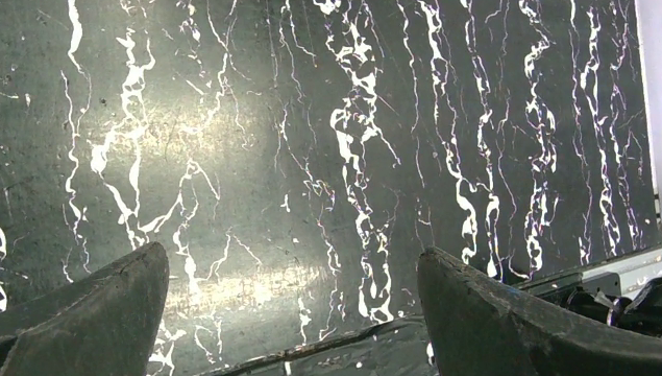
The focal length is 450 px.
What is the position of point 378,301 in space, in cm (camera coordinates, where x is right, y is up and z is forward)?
(4.7, -11.3, 45.3)

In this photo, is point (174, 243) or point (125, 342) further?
point (174, 243)

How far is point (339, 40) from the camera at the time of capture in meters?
0.445

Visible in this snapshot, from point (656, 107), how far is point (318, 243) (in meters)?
0.606

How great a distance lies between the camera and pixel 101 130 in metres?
0.335

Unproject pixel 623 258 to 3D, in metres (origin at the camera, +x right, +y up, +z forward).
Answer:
(0.413, -0.100, 0.660)

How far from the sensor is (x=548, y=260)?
0.582 m

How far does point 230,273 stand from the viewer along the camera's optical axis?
0.380 metres

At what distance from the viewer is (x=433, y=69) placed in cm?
50.2

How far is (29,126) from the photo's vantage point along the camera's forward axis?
1.021 feet

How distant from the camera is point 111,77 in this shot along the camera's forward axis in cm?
34.0

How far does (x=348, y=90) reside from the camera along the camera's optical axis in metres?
0.447

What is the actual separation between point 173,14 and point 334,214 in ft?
0.737

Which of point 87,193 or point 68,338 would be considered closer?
point 68,338

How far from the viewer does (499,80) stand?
1.810ft

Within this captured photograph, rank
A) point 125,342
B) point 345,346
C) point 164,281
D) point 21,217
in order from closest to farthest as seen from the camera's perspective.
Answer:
point 125,342 → point 164,281 → point 21,217 → point 345,346

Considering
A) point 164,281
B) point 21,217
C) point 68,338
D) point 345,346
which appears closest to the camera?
point 68,338

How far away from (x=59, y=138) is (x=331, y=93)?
0.238 meters

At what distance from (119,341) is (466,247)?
457 mm

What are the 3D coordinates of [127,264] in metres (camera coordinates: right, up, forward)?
(-0.054, -0.020, 0.115)

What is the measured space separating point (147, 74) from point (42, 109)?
0.082 metres

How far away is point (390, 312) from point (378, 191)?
0.123 meters
